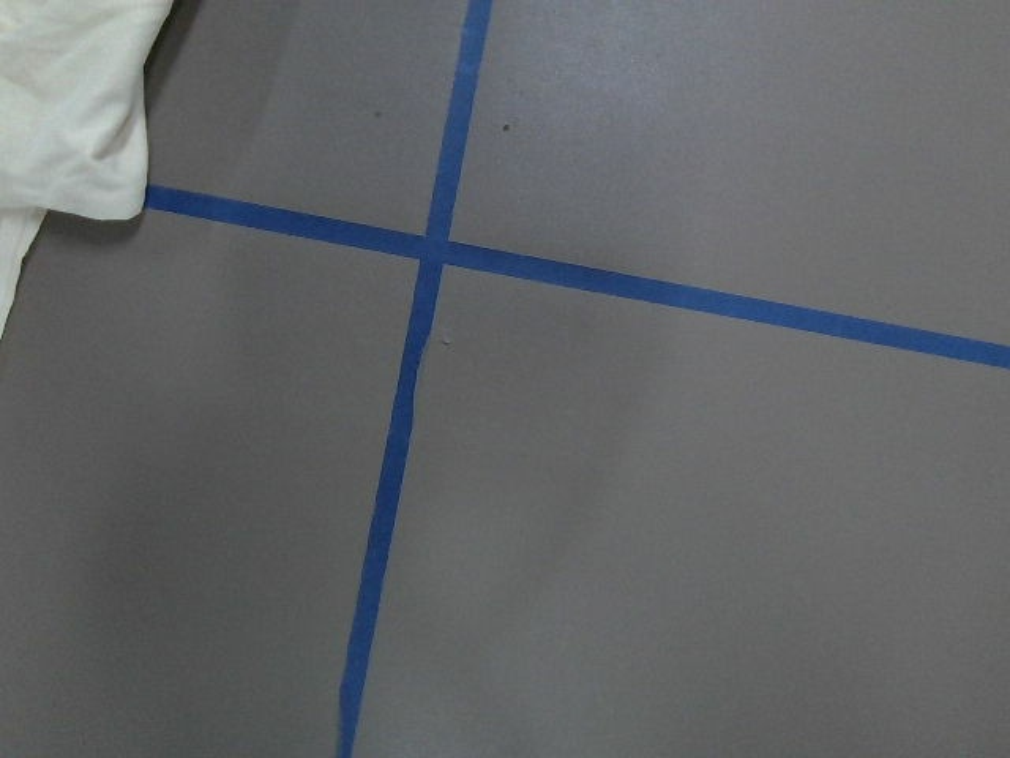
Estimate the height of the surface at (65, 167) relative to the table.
~1.0 inches.
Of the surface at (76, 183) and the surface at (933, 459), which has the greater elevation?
The surface at (76, 183).
